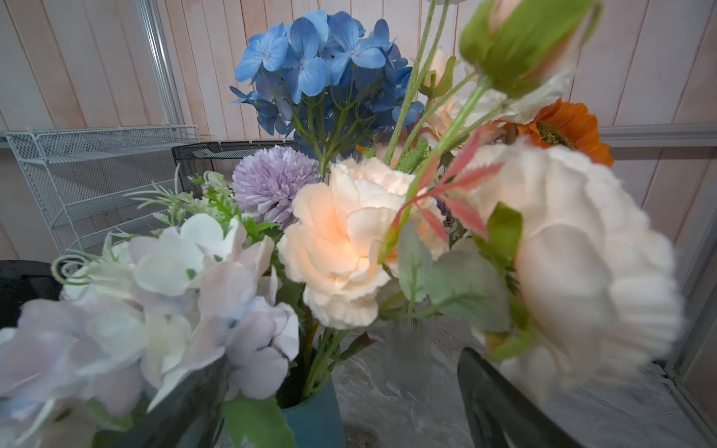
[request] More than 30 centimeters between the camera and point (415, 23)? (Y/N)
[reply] Y
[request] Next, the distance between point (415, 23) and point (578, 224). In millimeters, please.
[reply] 568
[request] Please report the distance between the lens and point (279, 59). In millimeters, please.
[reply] 169
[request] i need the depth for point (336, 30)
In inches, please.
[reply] 6.5
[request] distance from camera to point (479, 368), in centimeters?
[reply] 8.0
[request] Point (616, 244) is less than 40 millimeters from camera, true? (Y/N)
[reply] N
